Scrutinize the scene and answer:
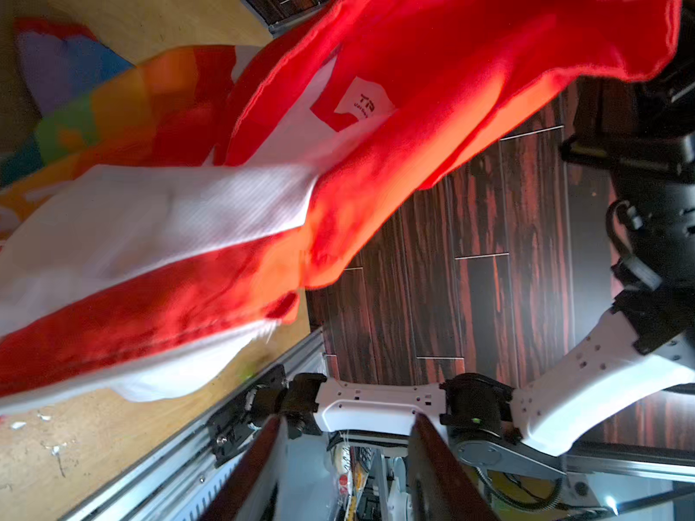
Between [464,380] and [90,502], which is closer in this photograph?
[90,502]

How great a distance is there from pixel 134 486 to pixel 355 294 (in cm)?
53.7

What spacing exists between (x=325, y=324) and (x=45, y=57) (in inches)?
26.52

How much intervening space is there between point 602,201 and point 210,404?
2.572 ft

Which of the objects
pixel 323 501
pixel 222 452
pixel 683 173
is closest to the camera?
pixel 683 173

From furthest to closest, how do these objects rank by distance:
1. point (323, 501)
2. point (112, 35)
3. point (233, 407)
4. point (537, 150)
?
point (323, 501) > point (537, 150) > point (233, 407) > point (112, 35)

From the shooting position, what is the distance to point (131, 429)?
33.9cm

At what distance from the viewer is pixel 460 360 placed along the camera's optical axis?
27.54 inches

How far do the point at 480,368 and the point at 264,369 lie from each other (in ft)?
1.609

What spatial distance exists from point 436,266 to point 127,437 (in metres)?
0.613

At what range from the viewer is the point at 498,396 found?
394 millimetres

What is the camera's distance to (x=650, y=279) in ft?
0.716

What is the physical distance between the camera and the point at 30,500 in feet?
0.838

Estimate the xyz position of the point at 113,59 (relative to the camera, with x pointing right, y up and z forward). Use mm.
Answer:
(-260, 208, 326)

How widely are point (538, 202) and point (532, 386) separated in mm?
398

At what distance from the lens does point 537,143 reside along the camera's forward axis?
23.56 inches

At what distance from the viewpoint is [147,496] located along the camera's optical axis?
0.345 metres

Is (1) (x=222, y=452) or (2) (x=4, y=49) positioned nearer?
(2) (x=4, y=49)

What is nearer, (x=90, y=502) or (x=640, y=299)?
(x=640, y=299)

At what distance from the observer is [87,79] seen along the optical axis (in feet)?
0.989

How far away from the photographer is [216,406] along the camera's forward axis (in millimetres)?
456

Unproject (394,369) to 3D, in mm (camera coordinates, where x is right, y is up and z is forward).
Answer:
(122, -268, 760)

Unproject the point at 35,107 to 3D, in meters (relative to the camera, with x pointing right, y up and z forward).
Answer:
(-0.305, 0.139, 0.287)
